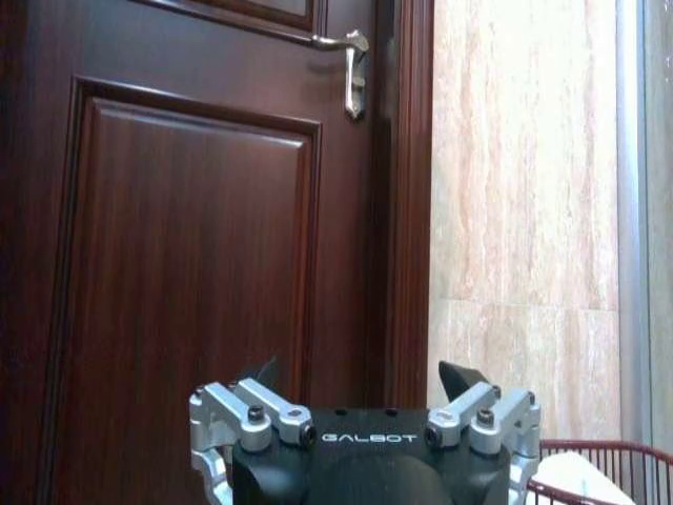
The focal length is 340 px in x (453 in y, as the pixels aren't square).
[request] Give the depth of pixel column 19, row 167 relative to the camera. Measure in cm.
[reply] 56.3
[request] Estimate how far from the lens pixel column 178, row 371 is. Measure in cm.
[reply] 61.6
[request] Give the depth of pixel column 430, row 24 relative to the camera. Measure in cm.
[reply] 65.5
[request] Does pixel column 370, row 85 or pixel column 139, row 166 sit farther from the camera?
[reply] pixel column 370, row 85
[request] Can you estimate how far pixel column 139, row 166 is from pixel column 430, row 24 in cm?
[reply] 58.1
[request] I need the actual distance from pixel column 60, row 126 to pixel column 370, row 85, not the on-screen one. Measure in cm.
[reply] 57.7
